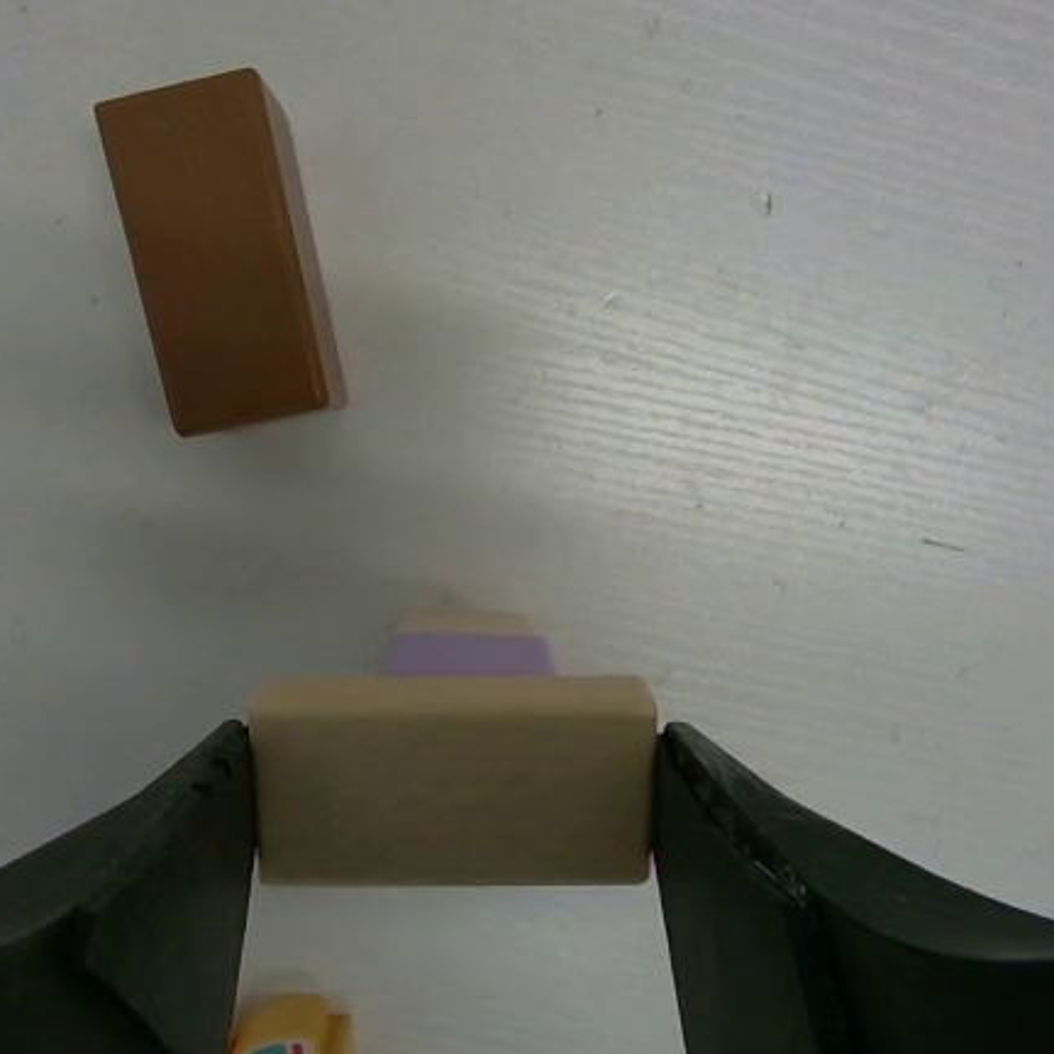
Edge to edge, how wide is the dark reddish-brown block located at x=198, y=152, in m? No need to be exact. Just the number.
0.03
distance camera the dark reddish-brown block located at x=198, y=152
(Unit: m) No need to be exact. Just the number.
0.17
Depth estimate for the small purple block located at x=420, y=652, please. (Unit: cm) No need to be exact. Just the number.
18
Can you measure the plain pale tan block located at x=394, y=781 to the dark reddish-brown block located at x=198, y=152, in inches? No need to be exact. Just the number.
4
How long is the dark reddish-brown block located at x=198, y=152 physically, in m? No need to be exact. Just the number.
0.06
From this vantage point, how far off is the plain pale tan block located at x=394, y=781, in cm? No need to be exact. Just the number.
14
